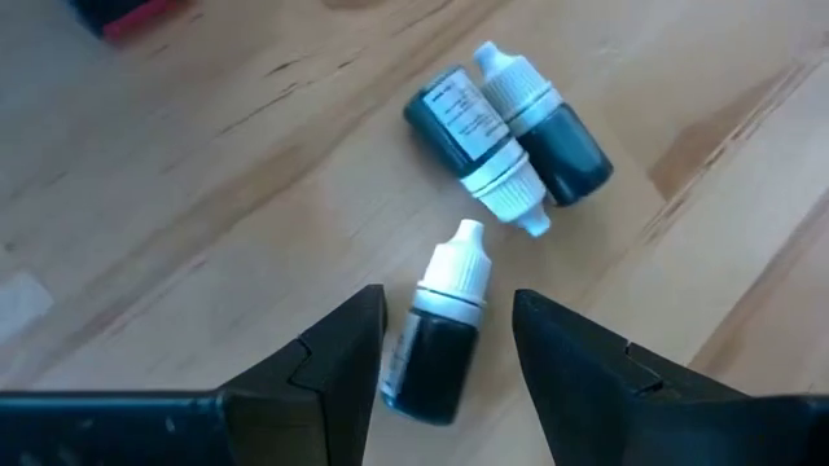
Q: fingers to the white cap at pixel (x=456, y=277) how far
A: 16 mm
Q: gap between jaw tips and the dark food coloring bottle at pixel (x=421, y=387)?
A: 23 mm
